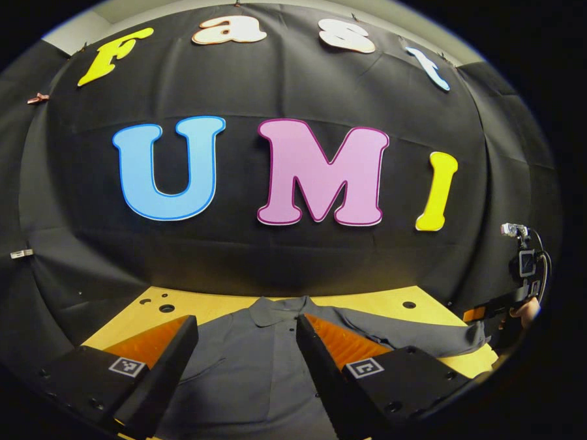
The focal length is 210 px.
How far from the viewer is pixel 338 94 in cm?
46.4

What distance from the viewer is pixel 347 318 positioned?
556mm

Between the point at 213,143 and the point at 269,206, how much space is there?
23.3 centimetres

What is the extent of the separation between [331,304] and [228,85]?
2.681ft

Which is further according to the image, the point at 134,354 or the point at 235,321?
the point at 235,321

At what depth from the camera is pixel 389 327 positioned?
0.502m

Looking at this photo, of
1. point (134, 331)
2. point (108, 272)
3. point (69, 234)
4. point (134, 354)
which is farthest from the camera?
point (108, 272)

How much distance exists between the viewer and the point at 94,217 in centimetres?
45.1

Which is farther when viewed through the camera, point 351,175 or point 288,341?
point 351,175

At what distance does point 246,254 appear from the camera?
0.587 m

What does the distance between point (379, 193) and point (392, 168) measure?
0.093m

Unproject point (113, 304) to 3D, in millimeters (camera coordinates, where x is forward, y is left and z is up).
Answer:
(527, 687, -387)

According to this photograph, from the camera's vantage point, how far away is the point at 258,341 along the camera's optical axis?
1.385 ft

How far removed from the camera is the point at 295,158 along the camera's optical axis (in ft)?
1.628

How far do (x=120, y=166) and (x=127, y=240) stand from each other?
10.76 inches

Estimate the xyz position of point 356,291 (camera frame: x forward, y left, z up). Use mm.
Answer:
(697, -239, -285)

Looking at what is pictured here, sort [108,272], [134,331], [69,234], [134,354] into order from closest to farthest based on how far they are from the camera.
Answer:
[134,354] < [134,331] < [69,234] < [108,272]

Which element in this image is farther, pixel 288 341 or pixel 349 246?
pixel 349 246

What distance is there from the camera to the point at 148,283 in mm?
614

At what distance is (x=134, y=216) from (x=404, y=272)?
944 millimetres

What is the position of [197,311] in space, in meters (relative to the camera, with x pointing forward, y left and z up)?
(0.540, 0.283, -0.329)

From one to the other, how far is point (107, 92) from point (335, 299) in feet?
3.724

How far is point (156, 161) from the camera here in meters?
0.445
